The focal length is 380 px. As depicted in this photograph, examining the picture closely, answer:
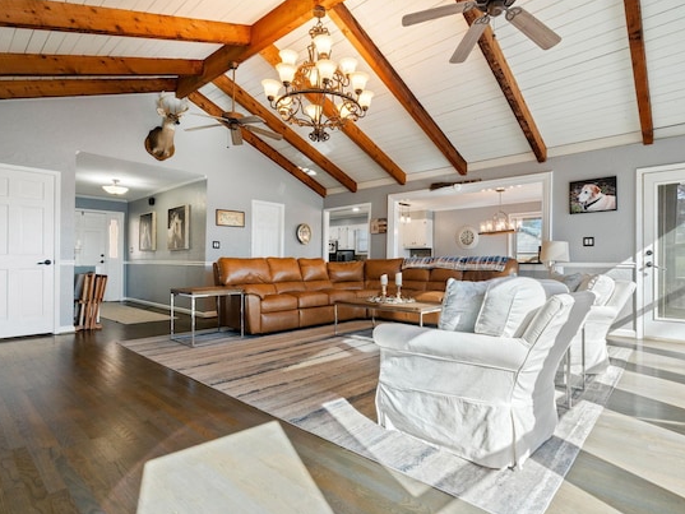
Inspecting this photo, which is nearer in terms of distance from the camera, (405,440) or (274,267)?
(405,440)

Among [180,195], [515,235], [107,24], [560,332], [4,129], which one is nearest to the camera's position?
[560,332]

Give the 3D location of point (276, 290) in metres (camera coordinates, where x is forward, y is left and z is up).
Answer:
(5.26, 0.89, -0.45)

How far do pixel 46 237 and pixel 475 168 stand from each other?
6.12m

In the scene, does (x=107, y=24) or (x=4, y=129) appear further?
(x=4, y=129)

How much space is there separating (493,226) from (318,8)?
6.39 metres

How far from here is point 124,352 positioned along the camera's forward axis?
4034 mm

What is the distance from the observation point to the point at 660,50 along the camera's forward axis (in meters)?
3.67

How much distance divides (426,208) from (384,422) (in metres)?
8.54

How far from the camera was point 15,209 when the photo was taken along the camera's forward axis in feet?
15.8

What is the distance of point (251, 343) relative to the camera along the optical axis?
4.36 metres

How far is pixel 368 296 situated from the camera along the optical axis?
18.8ft

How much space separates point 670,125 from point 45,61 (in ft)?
22.5

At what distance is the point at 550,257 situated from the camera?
15.9ft

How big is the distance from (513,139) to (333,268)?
344cm

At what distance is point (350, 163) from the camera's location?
7438mm

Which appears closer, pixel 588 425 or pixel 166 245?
pixel 588 425

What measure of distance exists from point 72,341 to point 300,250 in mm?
4527

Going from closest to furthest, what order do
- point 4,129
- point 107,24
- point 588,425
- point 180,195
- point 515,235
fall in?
point 588,425 < point 107,24 < point 4,129 < point 180,195 < point 515,235

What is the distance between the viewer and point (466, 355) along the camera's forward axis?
5.86 ft

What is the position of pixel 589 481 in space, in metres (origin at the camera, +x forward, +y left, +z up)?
(1.59, -1.06, -0.96)

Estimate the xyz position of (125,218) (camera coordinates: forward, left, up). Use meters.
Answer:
(9.31, 5.07, 0.89)

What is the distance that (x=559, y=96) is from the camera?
4.50m
